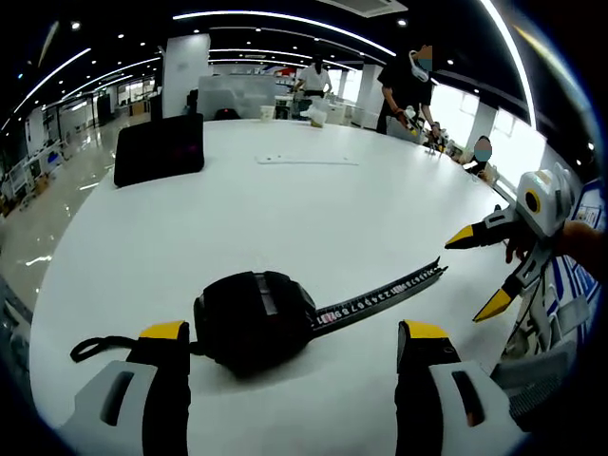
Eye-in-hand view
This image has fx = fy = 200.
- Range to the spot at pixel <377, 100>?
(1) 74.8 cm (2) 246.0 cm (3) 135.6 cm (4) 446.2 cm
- 4
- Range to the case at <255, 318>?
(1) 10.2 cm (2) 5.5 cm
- 1
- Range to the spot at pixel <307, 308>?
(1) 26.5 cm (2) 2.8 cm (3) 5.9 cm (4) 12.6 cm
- 4
